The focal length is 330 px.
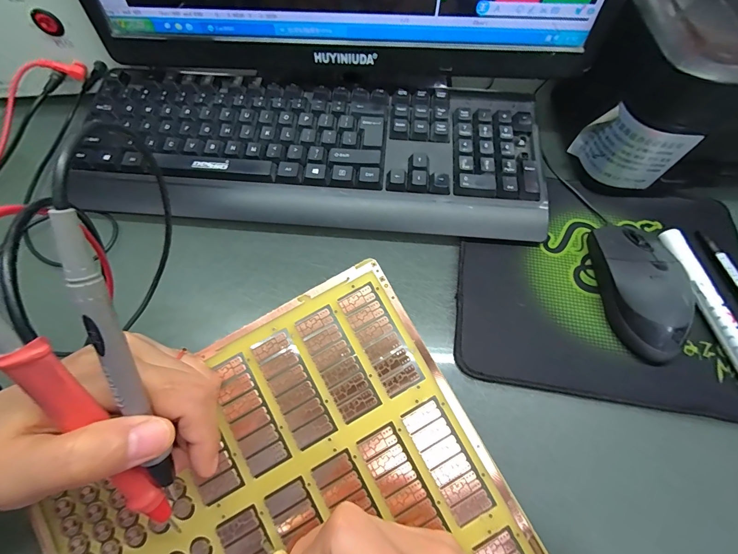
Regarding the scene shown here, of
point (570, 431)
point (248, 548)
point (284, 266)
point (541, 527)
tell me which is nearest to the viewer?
point (248, 548)

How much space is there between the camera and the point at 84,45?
330mm

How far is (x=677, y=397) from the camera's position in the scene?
9.51 inches

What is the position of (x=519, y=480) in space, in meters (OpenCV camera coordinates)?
(0.101, 0.136, 0.222)

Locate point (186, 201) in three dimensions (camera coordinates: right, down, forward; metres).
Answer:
(-0.164, -0.068, 0.298)

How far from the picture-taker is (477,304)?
0.271 meters

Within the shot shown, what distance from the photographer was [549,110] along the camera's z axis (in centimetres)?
38.3

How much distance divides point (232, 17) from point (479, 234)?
285mm

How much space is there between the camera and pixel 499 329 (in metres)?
0.262

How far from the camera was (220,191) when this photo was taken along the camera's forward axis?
0.299m

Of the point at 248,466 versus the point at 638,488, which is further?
the point at 638,488

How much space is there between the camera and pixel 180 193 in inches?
11.74

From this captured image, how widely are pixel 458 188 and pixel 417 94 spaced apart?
110mm

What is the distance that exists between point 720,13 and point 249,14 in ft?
1.196

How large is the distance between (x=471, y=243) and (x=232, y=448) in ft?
0.789

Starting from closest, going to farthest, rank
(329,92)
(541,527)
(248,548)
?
(248,548) < (541,527) < (329,92)

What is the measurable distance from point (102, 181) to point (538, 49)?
0.404 m

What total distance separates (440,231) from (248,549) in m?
0.258

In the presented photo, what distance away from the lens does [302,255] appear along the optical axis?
299mm

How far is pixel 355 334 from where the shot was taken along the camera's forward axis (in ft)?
0.684

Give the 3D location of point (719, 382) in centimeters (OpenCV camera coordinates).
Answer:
(26.2, 7.9, 24.8)

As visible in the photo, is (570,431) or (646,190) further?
(646,190)

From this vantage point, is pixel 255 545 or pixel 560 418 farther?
pixel 560 418
